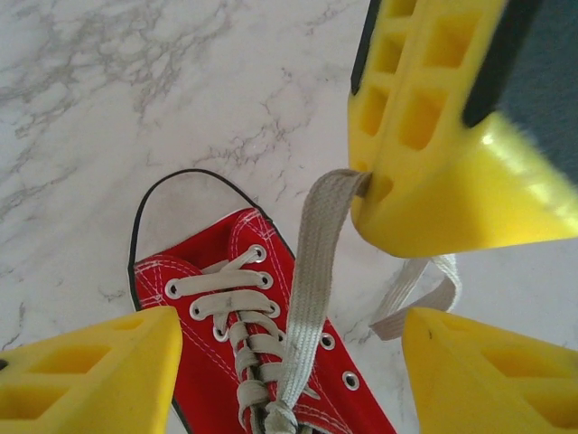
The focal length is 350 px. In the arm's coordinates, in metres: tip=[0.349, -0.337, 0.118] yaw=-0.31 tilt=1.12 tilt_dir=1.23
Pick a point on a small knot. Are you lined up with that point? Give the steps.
Small knot: pixel (280, 420)
Going straight down, the gripper lands at: (291, 325)
Gap right in the picture ≈ -0.002 m
Gap up in the picture ≈ -0.021 m
Picture right, in the arm's axes = (cos(yaw), sin(yaw)) = (cos(-0.31), sin(-0.31)) = (0.952, -0.305)
Picture up, in the arm's axes = (-sin(yaw), cos(yaw)) = (0.305, 0.952)
Move = gap right × picture right + gap up × picture up = -0.002 × (0.952, -0.305) + (-0.021) × (0.305, 0.952) = (-0.008, -0.019) m
Goal = tip + move = (0.349, -0.337) + (-0.008, -0.019) = (0.341, -0.356) m
Length of the move = √((-0.008)² + (-0.019)²) = 0.021 m
Lined up (within 0.02 m)? 0.021 ≥ 0.02, so no
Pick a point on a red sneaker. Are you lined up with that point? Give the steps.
Red sneaker: pixel (226, 276)
Going straight down, the gripper lands at: (291, 325)
Gap right in the picture ≈ -0.028 m
Gap up in the picture ≈ 0.041 m
Picture right, in the arm's axes = (cos(yaw), sin(yaw)) = (cos(-0.31), sin(-0.31)) = (0.952, -0.305)
Picture up, in the arm's axes = (-sin(yaw), cos(yaw)) = (0.305, 0.952)
Move = gap right × picture right + gap up × picture up = -0.028 × (0.952, -0.305) + 0.041 × (0.305, 0.952) = (-0.014, 0.048) m
Goal = tip + move = (0.349, -0.337) + (-0.014, 0.048) = (0.335, -0.289) m
Length of the move = √((-0.014)² + 0.048²) = 0.050 m
Lined up (within 0.02 m)? 0.050 ≥ 0.02, so no
